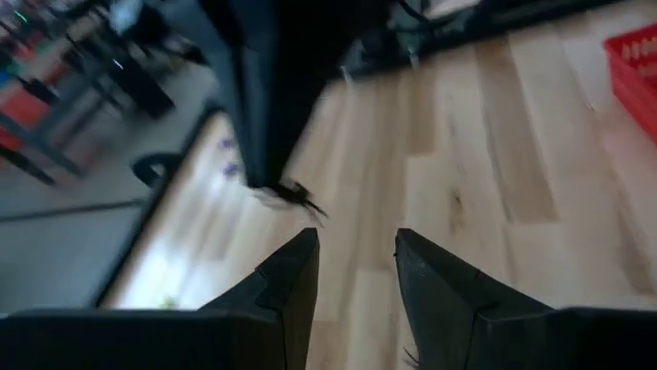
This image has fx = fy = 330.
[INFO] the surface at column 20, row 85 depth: 2.893 m
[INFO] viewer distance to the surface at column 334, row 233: 0.368 m
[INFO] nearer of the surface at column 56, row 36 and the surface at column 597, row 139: the surface at column 597, row 139
